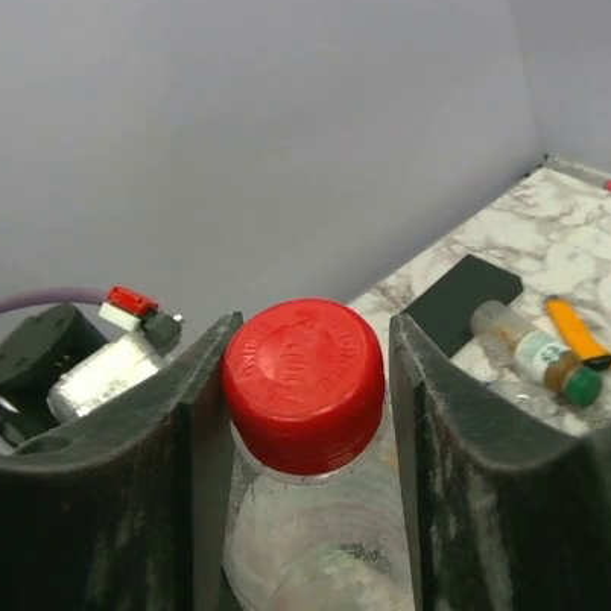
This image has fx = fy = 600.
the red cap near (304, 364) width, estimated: 0.030 meters
